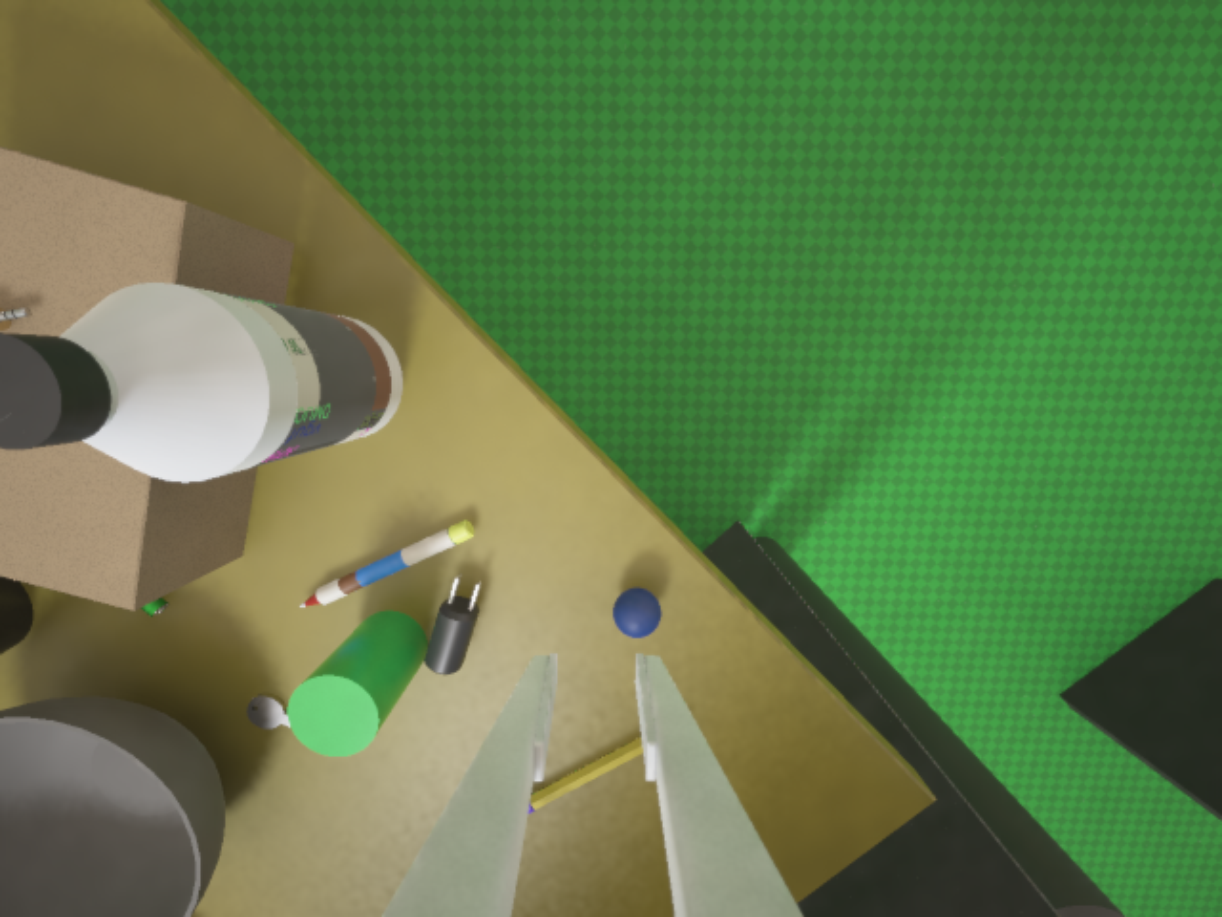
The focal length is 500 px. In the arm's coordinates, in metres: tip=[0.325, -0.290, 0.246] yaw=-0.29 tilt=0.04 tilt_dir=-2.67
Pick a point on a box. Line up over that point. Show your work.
Box: pixel (79, 490)
Going straight down, the gripper lands at: (607, 495)
Offset right in the picture ≈ -0.237 m
Offset up in the picture ≈ 0.016 m
Picture right, in the arm's axes = (cos(yaw), sin(yaw)) = (cos(-0.29), sin(-0.29)) = (0.958, -0.286)
Picture up, in the arm's axes = (-sin(yaw), cos(yaw)) = (0.286, 0.958)
Move = offset right × picture right + offset up × picture up = -0.237 × (0.958, -0.286) + 0.016 × (0.286, 0.958) = (-0.222, 0.083) m
Target = tip + move = (0.325, -0.290) + (-0.222, 0.083) = (0.103, -0.207) m
Distance to move = √((-0.222)² + 0.083²) = 0.237 m
Already lined up (within 0.02 m)? 0.237 ≥ 0.02, so no
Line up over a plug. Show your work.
Plug: pixel (451, 633)
Going straight down, the gripper lands at: (607, 495)
Offset right in the picture ≈ -0.088 m
Offset up in the picture ≈ -0.077 m
Picture right, in the arm's axes = (cos(yaw), sin(yaw)) = (cos(-0.29), sin(-0.29)) = (0.958, -0.286)
Picture up, in the arm's axes = (-sin(yaw), cos(yaw)) = (0.286, 0.958)
Move = offset right × picture right + offset up × picture up = -0.088 × (0.958, -0.286) + (-0.077) × (0.286, 0.958) = (-0.106, -0.049) m
Target = tip + move = (0.325, -0.290) + (-0.106, -0.049) = (0.219, -0.339) m
Distance to move = √((-0.106)² + (-0.049)²) = 0.117 m
Already lined up (within 0.02 m)? 0.117 ≥ 0.02, so no
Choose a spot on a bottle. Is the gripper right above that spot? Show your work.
Bottle: pixel (197, 383)
Going straight down, the gripper lands at: (607, 495)
Offset right in the picture ≈ -0.130 m
Offset up in the picture ≈ 0.068 m
Picture right, in the arm's axes = (cos(yaw), sin(yaw)) = (cos(-0.29), sin(-0.29)) = (0.958, -0.286)
Picture up, in the arm's axes = (-sin(yaw), cos(yaw)) = (0.286, 0.958)
Move = offset right × picture right + offset up × picture up = -0.130 × (0.958, -0.286) + 0.068 × (0.286, 0.958) = (-0.105, 0.102) m
Target = tip + move = (0.325, -0.290) + (-0.105, 0.102) = (0.220, -0.188) m
Distance to move = √((-0.105)² + 0.102²) = 0.146 m
Lined up (within 0.02 m)? 0.146 ≥ 0.02, so no
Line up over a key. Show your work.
Key: pixel (268, 711)
Going straight down, the gripper lands at: (607, 495)
Offset right in the picture ≈ -0.215 m
Offset up in the picture ≈ -0.147 m
Picture right, in the arm's axes = (cos(yaw), sin(yaw)) = (cos(-0.29), sin(-0.29)) = (0.958, -0.286)
Picture up, in the arm's axes = (-sin(yaw), cos(yaw)) = (0.286, 0.958)
Move = offset right × picture right + offset up × picture up = -0.215 × (0.958, -0.286) + (-0.147) × (0.286, 0.958) = (-0.248, -0.079) m
Target = tip + move = (0.325, -0.290) + (-0.248, -0.079) = (0.077, -0.369) m
Distance to move = √((-0.248)² + (-0.079)²) = 0.260 m
Already lined up (within 0.02 m)? 0.260 ≥ 0.02, so no
